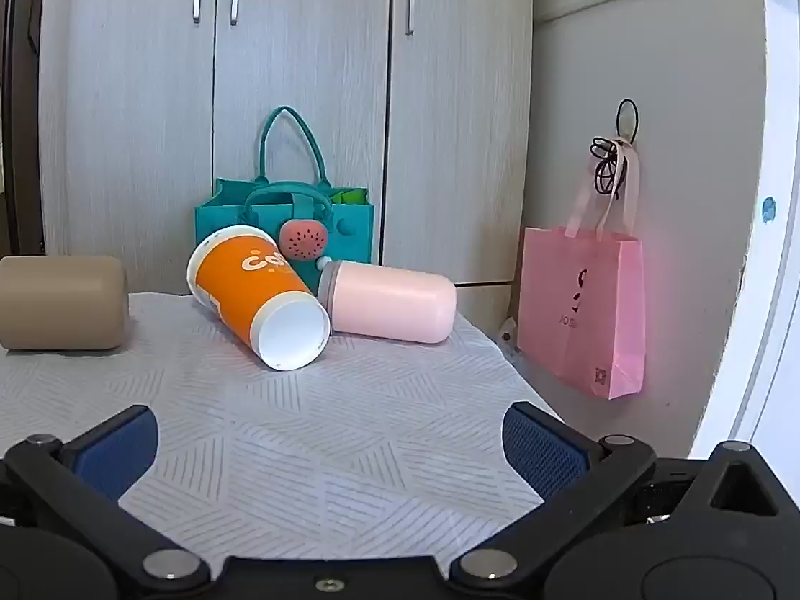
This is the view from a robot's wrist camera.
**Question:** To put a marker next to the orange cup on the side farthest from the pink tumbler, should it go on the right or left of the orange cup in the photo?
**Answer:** left

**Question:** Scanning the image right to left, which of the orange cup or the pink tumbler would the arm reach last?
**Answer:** the orange cup

